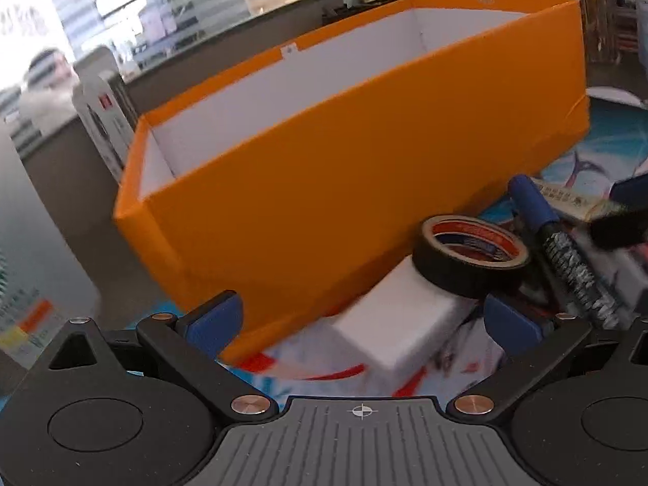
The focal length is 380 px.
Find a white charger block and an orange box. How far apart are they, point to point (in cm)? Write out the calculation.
White charger block: at (407, 317), depth ≈ 15.5 cm
Orange box: at (287, 181), depth ≈ 15.1 cm
Offset across the image ≈ 7.5 cm
Depth offset = 15.5 - 15.1 = 0.4 cm
Straight-line distance = √(offset across the image² + depth offset²) = √(7.5² + 0.4²) = 7.5 cm
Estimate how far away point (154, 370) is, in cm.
7.9
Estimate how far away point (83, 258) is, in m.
0.35
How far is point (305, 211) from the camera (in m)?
0.16
